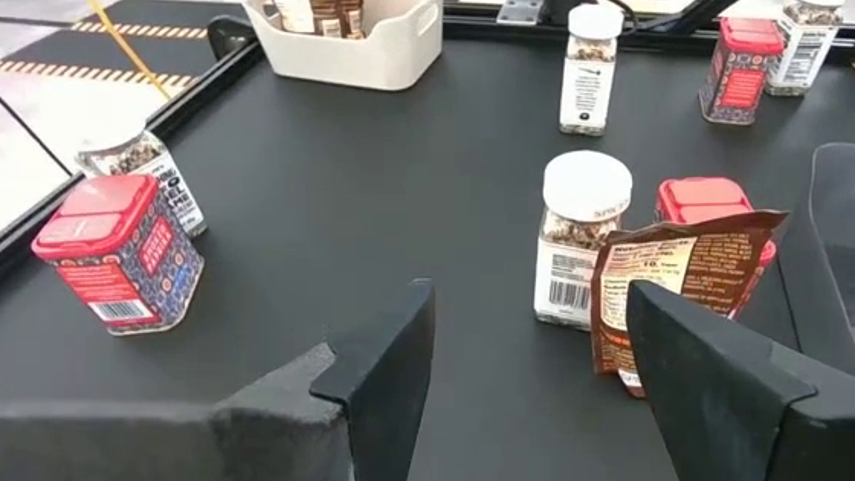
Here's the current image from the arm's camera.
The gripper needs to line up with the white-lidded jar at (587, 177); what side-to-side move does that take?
right by 43mm
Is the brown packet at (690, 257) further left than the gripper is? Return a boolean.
false
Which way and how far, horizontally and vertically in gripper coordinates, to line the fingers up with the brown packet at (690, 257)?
right by 87mm and down by 39mm
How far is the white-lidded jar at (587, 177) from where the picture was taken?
about 256mm
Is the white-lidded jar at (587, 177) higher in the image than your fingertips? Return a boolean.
true
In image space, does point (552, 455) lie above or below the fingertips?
below
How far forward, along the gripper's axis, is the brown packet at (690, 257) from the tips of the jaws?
about 116mm
